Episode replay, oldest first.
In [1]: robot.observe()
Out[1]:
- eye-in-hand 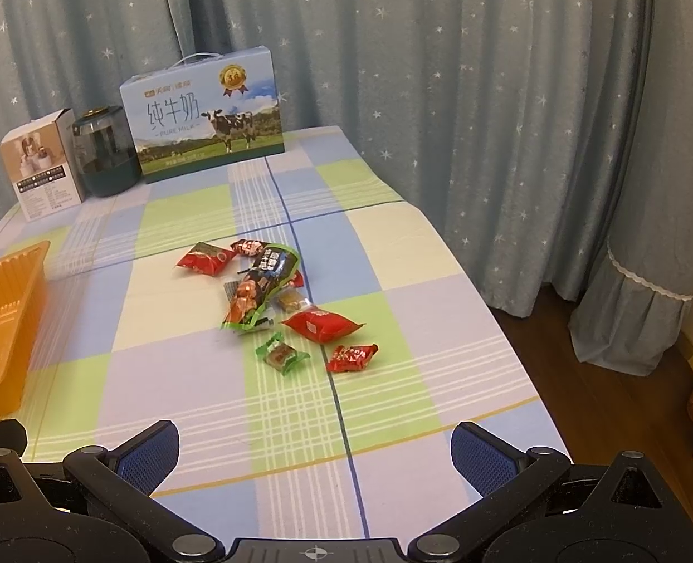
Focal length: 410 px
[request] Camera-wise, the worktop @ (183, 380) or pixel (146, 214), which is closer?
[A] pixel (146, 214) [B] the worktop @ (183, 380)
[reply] B
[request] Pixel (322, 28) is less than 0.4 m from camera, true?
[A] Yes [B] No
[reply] B
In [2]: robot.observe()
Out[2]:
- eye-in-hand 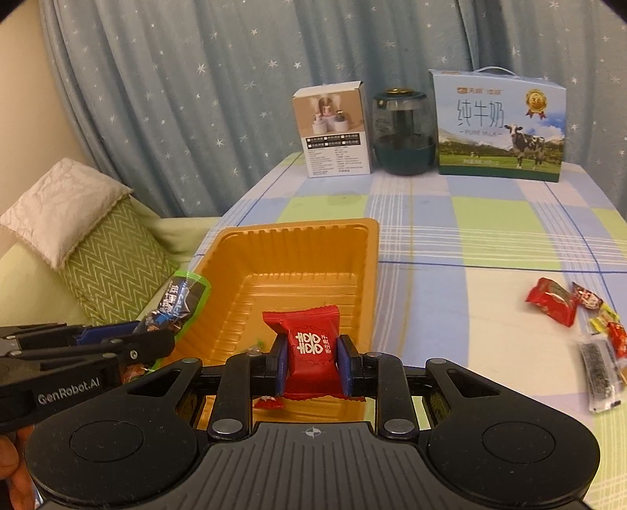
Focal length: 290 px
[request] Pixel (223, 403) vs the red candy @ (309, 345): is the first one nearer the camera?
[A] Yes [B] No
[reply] A
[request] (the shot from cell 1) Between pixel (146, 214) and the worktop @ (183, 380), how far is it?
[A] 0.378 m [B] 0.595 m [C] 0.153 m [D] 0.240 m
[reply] A
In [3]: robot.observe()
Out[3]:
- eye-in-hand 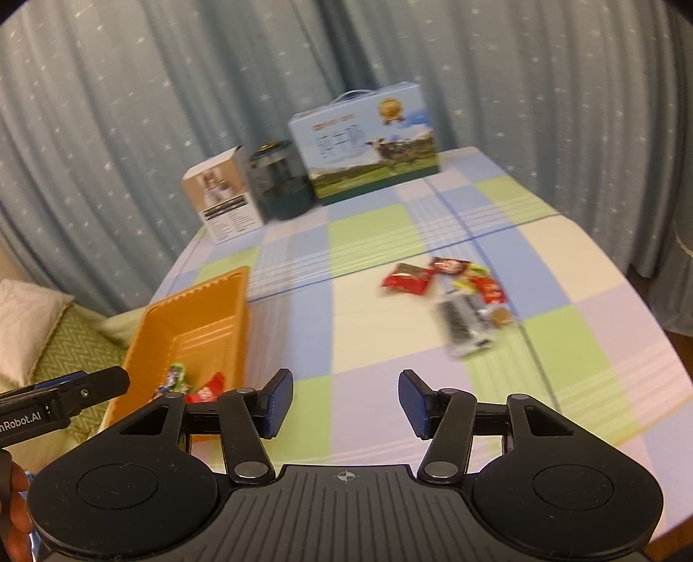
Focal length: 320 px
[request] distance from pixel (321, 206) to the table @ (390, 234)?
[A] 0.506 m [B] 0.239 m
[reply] B
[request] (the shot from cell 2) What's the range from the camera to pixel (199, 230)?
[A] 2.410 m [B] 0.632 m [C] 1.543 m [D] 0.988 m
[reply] D
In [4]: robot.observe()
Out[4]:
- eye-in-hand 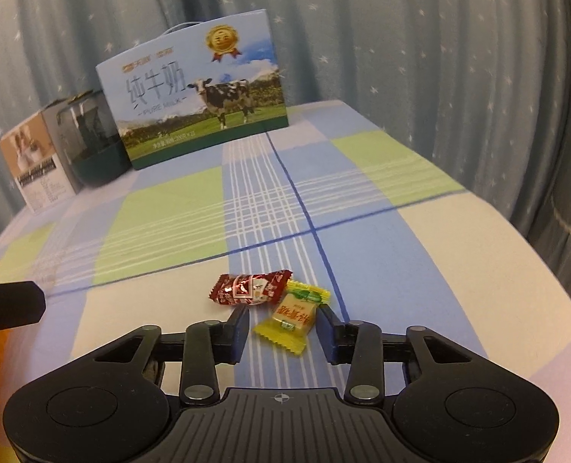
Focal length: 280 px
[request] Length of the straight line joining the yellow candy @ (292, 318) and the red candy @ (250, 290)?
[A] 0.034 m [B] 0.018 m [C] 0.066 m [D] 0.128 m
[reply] A
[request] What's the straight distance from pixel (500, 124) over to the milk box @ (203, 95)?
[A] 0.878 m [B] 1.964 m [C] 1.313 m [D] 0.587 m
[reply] A
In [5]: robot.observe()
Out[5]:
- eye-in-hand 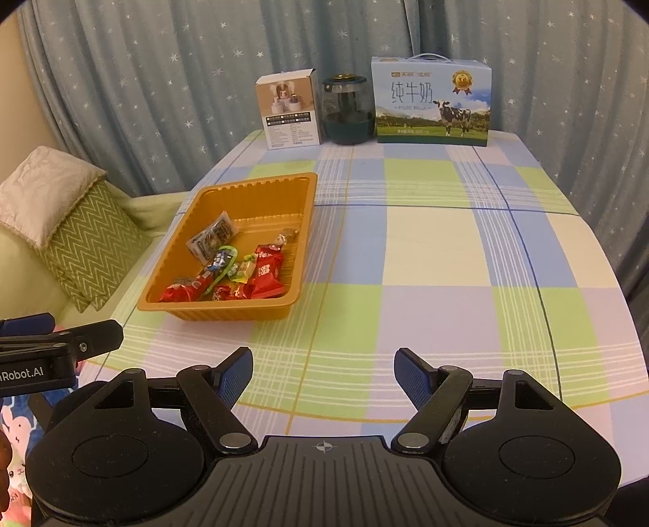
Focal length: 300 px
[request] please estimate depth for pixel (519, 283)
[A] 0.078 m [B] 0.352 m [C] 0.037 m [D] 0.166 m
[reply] B
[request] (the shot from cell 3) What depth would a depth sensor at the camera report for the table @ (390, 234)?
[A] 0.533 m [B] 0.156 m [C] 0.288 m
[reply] A
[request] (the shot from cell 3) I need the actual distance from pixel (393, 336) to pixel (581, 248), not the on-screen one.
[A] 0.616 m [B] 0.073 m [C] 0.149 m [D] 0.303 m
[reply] D
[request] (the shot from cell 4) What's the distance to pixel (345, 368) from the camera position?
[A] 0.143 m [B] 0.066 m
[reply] A
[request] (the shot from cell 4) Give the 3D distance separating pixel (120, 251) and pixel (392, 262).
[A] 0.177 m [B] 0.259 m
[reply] B
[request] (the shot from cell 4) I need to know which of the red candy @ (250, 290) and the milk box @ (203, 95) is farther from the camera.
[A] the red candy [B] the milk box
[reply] B
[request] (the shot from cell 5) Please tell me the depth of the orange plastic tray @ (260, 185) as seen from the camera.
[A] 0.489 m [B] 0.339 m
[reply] A
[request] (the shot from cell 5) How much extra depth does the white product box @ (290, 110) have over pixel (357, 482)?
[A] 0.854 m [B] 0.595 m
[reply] B
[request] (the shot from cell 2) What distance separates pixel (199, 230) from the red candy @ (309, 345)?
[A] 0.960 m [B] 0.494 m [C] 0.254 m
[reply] A
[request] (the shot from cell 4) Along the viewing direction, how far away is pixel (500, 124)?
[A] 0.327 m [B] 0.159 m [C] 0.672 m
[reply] C
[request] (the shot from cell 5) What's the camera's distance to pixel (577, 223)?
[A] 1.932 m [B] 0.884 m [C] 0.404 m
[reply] C
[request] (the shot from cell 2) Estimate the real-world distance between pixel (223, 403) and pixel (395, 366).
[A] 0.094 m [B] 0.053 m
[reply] B
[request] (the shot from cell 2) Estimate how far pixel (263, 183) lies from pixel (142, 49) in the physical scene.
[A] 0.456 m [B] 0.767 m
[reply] B
